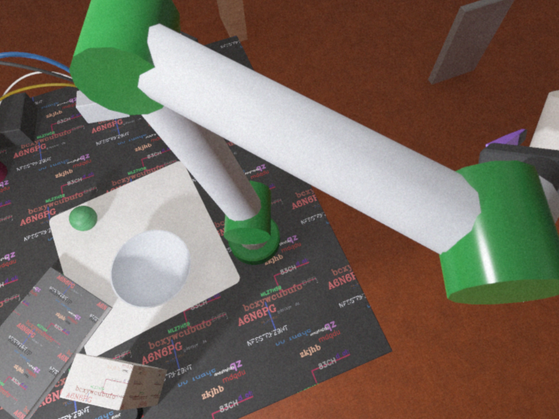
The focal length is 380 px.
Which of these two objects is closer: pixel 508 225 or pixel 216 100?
pixel 508 225

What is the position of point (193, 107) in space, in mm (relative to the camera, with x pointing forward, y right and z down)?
(322, -74, -87)

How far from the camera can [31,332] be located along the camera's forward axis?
2.422 feet

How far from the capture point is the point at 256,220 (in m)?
0.649

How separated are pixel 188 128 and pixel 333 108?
1.407m

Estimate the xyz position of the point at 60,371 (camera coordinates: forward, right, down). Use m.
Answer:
(0.713, -0.413, 0.305)

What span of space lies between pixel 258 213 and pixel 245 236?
5.3cm

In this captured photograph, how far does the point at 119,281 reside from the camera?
766mm

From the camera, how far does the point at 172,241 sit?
0.803m

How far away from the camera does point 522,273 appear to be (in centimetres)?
25.0

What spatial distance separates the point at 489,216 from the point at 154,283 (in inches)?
26.70

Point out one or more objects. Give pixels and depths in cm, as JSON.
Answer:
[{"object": "book", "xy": [41, 342], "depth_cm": 73.0}, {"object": "bowl", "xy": [150, 268], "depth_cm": 80.4}, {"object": "ball", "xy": [83, 218], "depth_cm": 80.7}, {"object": "cylinder", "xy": [131, 415], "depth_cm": 66.5}]

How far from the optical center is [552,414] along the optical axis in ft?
3.927

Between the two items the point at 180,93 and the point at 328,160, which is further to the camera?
the point at 180,93

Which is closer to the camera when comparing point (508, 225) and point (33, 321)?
point (508, 225)

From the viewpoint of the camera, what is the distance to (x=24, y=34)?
6.596ft

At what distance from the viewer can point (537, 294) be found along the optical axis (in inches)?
11.35

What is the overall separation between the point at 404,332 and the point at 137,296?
93.7 centimetres
